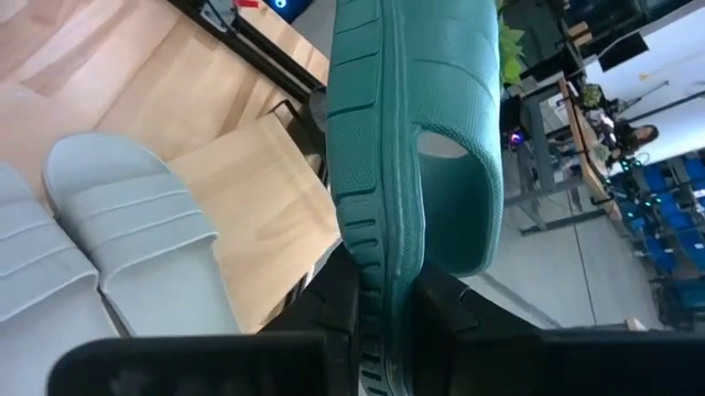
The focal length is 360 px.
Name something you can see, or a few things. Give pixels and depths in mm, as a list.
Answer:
- strap (457,165): 130 mm

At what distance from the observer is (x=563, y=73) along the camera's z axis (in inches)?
162.04

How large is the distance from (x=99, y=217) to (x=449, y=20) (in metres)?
0.288

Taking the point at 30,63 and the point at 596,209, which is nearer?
the point at 30,63

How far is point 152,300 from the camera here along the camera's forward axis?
301 millimetres

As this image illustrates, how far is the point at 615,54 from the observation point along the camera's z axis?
3.750 m

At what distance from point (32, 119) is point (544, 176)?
3632mm

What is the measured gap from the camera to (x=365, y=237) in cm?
8.7

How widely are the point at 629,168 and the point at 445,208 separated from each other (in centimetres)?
432.5

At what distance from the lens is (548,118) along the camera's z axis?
12.391 ft

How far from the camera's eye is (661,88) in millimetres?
3926

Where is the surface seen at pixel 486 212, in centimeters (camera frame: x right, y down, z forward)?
(4.7, 0.6, 12.4)

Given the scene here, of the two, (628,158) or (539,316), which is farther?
(628,158)

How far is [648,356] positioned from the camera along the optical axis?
0.036 meters

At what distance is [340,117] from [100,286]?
0.279 metres

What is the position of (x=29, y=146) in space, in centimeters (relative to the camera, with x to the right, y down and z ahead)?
(-38.0, -5.7, 42.1)

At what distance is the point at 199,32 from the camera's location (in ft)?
2.132

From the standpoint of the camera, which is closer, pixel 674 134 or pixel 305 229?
pixel 305 229
